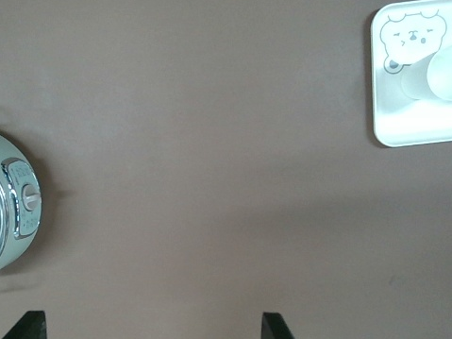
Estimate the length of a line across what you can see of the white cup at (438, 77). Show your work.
Physical span ≈ 6.6 cm
Edges: (438, 52), (438, 98)
Span in the image = 98 - 52 = 46 px
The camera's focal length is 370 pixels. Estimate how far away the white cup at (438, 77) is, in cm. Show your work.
Distance = focal length * physical span / span in the image = 370 * 6.6 / 46 = 53.1 cm
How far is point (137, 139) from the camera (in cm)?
61.5
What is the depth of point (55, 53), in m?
0.598
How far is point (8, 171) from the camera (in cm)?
52.5
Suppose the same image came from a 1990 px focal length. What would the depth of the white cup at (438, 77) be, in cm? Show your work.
Distance = focal length * physical span / span in the image = 1990 * 6.6 / 46 = 285.5 cm
